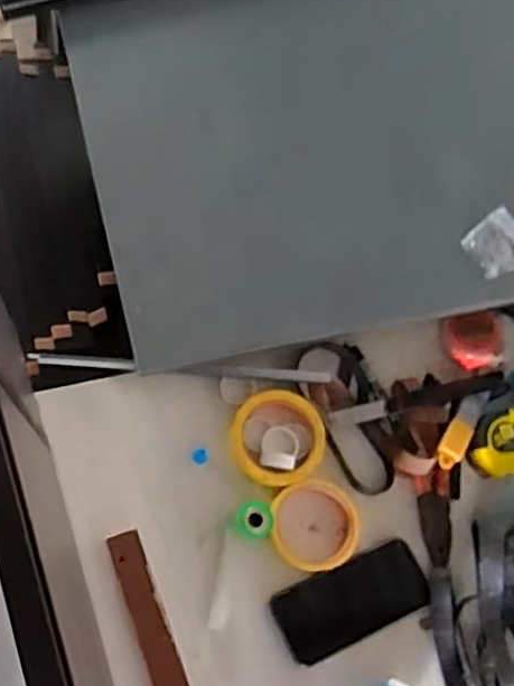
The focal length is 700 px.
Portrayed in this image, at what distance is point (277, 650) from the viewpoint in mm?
700

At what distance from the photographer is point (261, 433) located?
756 millimetres

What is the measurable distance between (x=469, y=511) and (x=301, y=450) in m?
0.190

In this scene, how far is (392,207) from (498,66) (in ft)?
0.636

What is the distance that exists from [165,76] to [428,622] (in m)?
0.686

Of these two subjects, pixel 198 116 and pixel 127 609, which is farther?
pixel 198 116

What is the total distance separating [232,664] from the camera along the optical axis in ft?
2.258

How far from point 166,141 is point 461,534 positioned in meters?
0.567

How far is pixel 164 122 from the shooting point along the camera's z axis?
869 mm

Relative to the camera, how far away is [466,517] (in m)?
0.770

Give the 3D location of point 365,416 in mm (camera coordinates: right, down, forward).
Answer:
(114, 81, 775)

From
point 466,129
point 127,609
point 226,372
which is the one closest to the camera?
point 127,609

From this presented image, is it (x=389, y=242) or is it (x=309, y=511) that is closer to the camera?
(x=309, y=511)

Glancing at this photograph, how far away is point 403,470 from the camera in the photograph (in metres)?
0.766

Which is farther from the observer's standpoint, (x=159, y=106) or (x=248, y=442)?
(x=159, y=106)

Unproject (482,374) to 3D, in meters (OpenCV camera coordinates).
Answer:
(0.244, 0.036, 0.811)

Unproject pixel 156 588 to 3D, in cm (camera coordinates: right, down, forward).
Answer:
(-10.3, 25.1, 70.0)

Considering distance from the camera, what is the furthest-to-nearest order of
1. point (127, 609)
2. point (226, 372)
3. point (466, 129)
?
point (466, 129) → point (226, 372) → point (127, 609)

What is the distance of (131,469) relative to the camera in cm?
74.3

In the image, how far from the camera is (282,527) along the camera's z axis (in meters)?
0.731

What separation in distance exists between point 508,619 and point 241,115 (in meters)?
0.637

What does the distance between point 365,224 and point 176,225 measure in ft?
0.738

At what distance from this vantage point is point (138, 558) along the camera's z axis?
69.7 centimetres
